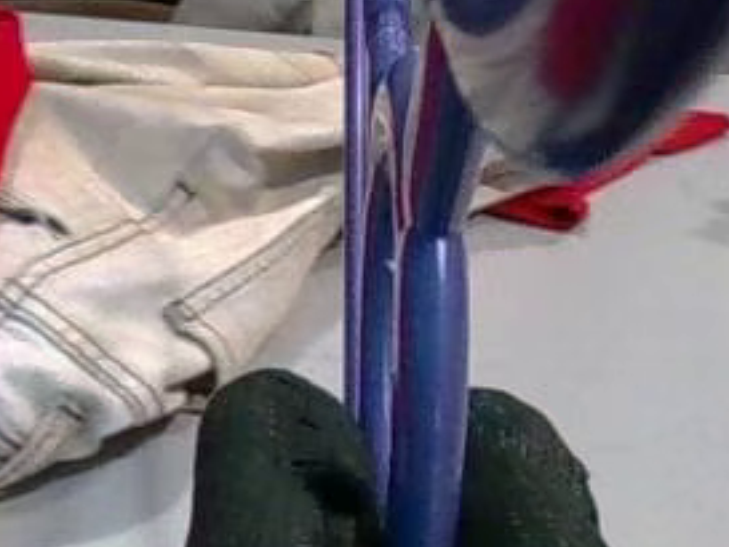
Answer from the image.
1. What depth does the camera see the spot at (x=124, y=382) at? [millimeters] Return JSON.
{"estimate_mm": 299}
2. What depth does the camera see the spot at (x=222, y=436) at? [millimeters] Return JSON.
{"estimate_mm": 79}
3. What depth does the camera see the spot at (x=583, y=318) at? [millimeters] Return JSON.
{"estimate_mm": 437}
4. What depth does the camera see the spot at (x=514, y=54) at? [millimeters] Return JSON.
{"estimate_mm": 59}
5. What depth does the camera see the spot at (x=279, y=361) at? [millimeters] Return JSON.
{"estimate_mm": 377}
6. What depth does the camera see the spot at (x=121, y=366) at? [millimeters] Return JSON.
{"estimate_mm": 301}
